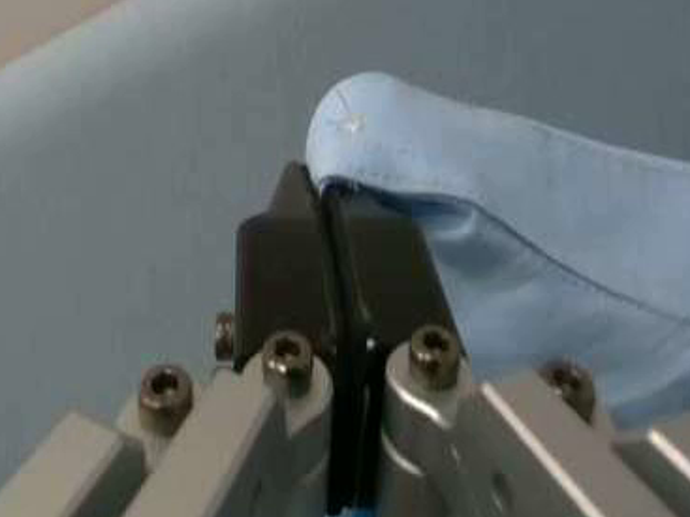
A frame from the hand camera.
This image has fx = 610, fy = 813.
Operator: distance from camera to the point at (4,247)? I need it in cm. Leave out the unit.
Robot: 47.2
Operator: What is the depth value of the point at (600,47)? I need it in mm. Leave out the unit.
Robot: 465
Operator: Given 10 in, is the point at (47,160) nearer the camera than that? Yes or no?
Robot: No.
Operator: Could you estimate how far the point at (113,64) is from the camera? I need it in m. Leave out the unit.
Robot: 0.451
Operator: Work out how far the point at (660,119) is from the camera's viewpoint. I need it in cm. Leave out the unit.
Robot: 48.2
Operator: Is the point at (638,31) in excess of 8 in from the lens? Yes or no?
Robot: Yes.
